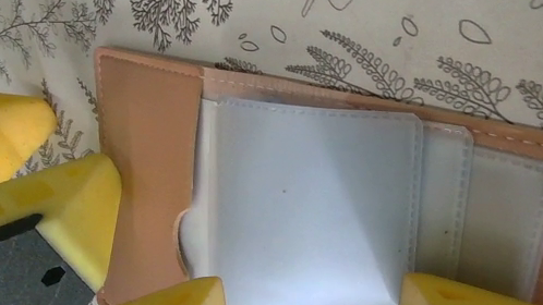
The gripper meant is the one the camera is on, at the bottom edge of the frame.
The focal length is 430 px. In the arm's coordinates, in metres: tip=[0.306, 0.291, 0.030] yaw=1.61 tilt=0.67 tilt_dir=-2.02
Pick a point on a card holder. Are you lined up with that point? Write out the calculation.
Card holder: at (142, 156)
Where the gripper would land if it went straight down: (333, 280)
Offset right in the picture ≈ -0.074 m
Offset up in the picture ≈ 0.022 m
Picture right, in the arm's axes = (cos(yaw), sin(yaw)) = (cos(1.61), sin(1.61)) = (-0.039, 0.999)
Picture up, in the arm's axes = (-sin(yaw), cos(yaw)) = (-0.999, -0.039)
Move = offset right * picture right + offset up * picture up = -0.074 * (-0.039, 0.999) + 0.022 * (-0.999, -0.039) = (-0.019, -0.075) m
New position = tip + move = (0.306, 0.291) + (-0.019, -0.075) = (0.287, 0.216) m
Length of the move = sqrt((-0.019)^2 + (-0.075)^2) = 0.077 m
Lined up (within 0.02 m)? 0.077 >= 0.02, so no
